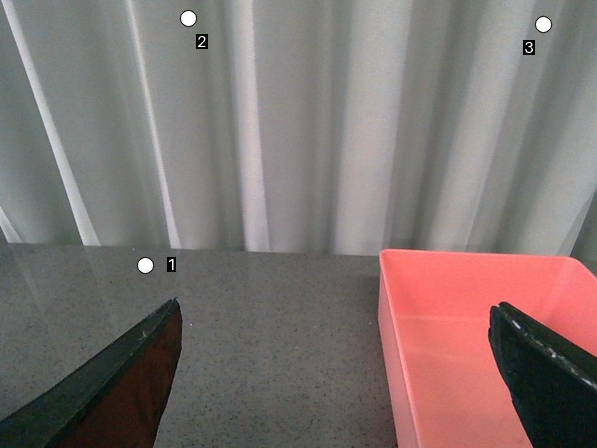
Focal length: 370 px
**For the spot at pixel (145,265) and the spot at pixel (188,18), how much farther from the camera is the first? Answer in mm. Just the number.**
127

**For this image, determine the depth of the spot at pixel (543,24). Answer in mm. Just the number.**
456

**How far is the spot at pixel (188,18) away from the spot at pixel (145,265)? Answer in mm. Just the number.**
383

